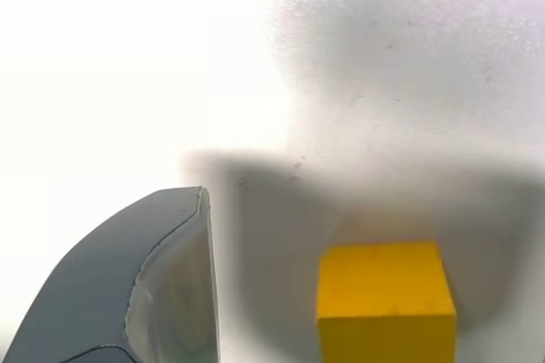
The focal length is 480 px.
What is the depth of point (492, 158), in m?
0.151
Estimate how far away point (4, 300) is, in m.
0.247
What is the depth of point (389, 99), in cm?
15.0
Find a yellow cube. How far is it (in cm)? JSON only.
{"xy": [389, 324], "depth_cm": 14.7}
